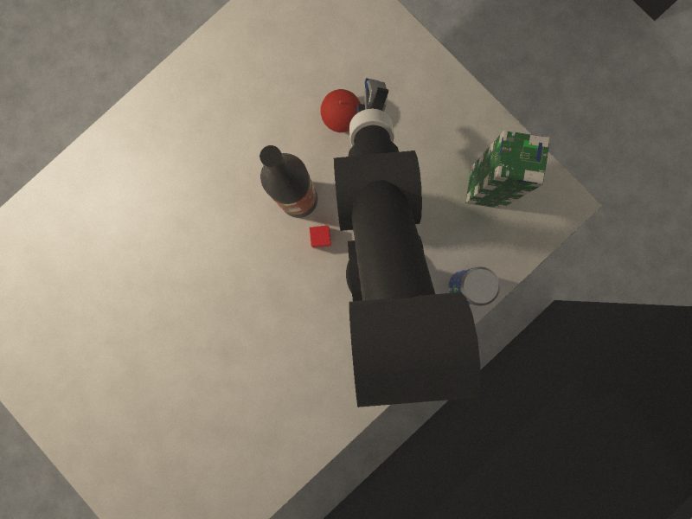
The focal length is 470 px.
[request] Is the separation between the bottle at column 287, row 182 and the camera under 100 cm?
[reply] Yes
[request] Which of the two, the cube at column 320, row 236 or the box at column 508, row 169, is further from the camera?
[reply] cube
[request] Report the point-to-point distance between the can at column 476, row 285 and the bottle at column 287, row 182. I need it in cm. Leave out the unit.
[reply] 35.8
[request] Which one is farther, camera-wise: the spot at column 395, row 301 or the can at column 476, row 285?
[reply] can at column 476, row 285
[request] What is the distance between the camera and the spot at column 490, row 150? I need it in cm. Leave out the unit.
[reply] 79.0
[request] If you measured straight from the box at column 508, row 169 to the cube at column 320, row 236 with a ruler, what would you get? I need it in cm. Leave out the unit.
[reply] 35.8
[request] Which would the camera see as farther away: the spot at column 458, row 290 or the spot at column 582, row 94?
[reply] spot at column 582, row 94
